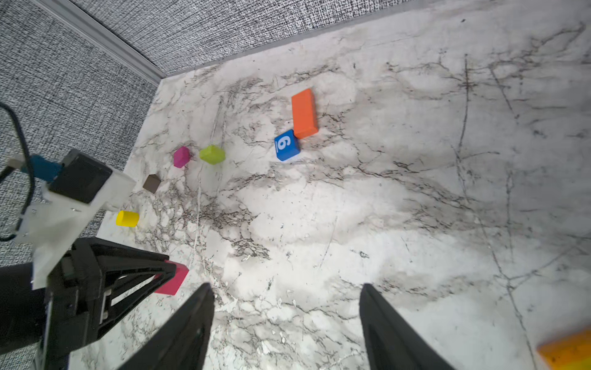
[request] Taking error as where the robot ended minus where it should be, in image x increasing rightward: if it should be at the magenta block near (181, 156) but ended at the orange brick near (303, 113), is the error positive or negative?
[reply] positive
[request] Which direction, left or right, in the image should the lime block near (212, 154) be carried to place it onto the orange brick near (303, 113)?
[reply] right
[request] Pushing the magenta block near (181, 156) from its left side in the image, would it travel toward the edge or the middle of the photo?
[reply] the middle
